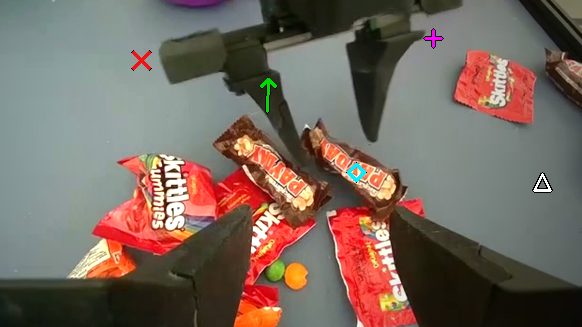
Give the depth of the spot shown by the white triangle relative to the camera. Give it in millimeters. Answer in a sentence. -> The depth is 254mm.
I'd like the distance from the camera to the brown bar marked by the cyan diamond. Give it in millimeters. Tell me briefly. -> Depth: 208mm.
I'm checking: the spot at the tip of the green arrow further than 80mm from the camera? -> Yes.
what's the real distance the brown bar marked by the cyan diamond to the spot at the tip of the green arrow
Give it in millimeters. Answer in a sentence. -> They're about 87mm apart.
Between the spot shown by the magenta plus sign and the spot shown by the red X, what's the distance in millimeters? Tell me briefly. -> Best guess: 323mm.
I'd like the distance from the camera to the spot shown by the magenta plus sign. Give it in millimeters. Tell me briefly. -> 350mm or so.
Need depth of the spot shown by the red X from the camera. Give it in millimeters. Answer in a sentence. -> It's roughly 305mm from the lens.
